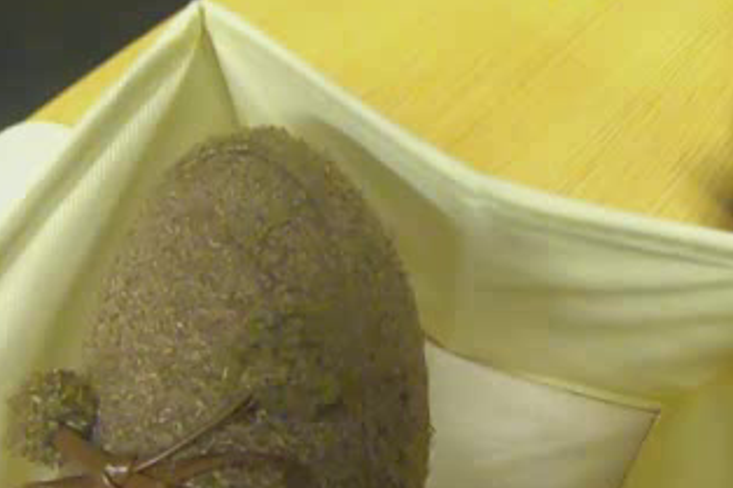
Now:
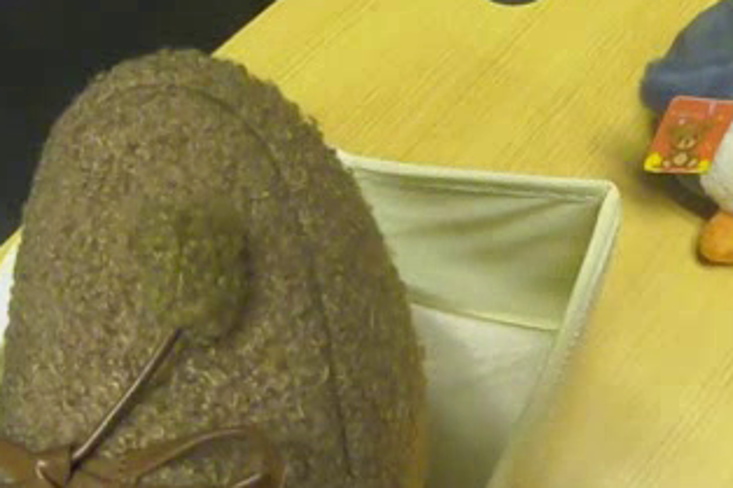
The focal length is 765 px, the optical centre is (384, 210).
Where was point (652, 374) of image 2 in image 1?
out of view
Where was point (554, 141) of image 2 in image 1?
[634, 154]
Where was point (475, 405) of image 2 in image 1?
[524, 486]
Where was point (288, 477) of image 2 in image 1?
moved
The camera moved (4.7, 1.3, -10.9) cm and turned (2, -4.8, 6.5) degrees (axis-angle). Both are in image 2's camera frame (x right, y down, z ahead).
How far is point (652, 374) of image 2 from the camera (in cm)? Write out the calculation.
Same point in image 1: out of view, so can't triangulate
Estimated depth ≈ 38.5 cm
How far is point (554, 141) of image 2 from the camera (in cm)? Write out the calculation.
Same point in image 1: (634, 154)
Lens distortion: too large to triangulate
Estimated depth ≈ 47.2 cm
